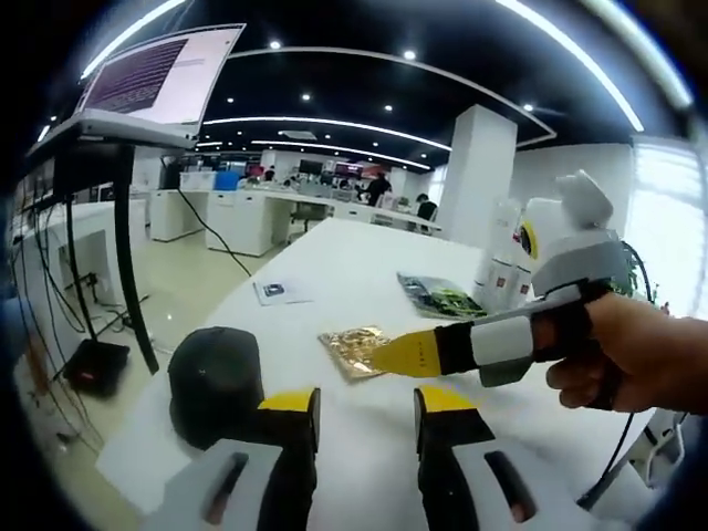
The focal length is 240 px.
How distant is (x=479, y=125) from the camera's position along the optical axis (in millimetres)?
2170

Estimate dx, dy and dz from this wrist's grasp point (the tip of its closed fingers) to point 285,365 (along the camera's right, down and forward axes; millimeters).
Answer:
(-53, 10, 27)

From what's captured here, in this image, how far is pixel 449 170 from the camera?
2.857 m

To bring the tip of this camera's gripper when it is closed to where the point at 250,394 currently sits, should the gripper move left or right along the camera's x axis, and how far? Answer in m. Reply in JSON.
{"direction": "left", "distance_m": 0.056}

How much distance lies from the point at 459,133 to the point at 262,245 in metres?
2.945

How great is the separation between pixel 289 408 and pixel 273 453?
28 mm

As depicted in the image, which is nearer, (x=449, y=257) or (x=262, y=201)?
(x=449, y=257)

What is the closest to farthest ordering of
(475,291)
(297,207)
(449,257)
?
(475,291) < (449,257) < (297,207)

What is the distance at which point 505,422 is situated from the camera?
125 millimetres

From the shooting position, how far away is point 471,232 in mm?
2606

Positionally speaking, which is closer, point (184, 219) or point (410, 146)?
point (184, 219)

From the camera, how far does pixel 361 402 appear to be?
0.135m

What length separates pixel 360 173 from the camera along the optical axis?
15.018 feet

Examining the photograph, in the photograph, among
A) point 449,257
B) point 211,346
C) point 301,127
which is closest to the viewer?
point 211,346

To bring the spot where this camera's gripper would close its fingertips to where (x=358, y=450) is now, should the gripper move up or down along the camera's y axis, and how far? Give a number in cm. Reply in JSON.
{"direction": "down", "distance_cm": 4.0}

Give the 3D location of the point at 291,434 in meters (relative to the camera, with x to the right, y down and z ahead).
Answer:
(-0.025, 0.053, 0.065)

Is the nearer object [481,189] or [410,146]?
[481,189]

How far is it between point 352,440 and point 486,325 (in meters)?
0.093

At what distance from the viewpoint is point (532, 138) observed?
233.0 cm

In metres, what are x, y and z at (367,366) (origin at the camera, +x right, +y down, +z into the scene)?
(0.003, 0.066, 0.170)

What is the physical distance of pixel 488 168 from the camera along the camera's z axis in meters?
2.341

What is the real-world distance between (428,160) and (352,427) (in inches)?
222.84

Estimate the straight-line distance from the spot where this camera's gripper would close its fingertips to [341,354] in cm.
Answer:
5.6

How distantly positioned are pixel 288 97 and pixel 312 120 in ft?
2.999

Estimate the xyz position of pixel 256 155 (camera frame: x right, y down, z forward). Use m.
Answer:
(-2.714, -3.131, 4.818)

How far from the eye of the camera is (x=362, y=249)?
53.6cm

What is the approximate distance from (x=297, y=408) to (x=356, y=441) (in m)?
0.049
